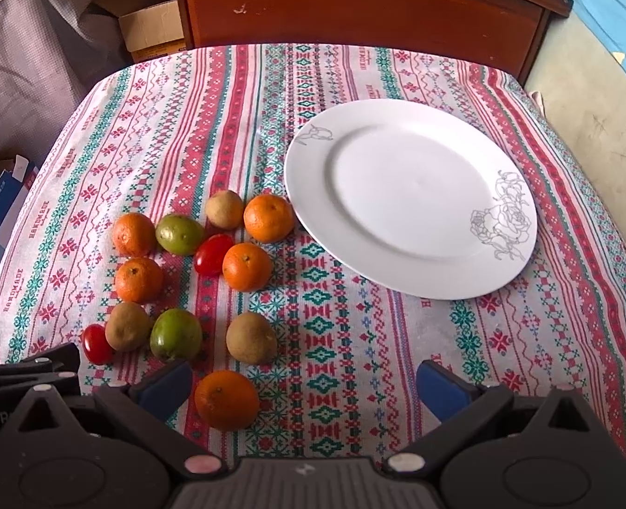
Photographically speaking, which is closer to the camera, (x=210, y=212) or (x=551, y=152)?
(x=210, y=212)

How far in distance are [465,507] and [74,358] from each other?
19.1cm

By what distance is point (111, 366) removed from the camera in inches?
7.11

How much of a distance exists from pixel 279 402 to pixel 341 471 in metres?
0.131

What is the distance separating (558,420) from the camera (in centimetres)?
6.5

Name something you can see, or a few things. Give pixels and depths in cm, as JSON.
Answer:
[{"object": "dark wooden headboard", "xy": [365, 10], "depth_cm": 32.4}, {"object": "empty white plate", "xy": [410, 197], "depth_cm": 25.5}]

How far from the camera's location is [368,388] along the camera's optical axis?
0.180 meters

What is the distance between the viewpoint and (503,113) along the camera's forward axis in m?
0.334

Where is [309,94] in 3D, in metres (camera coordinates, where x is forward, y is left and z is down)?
(0.321, 0.003, -0.161)

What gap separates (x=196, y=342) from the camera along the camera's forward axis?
177 mm

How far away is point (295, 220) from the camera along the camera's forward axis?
0.803 ft

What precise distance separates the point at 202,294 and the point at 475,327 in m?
0.177

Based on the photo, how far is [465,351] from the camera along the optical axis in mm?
193

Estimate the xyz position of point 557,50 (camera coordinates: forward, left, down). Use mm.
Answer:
(305, -317, -272)

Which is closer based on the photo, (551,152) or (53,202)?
(53,202)

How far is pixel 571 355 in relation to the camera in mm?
188

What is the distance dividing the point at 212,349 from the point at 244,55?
0.326 meters

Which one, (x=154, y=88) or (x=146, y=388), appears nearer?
(x=146, y=388)
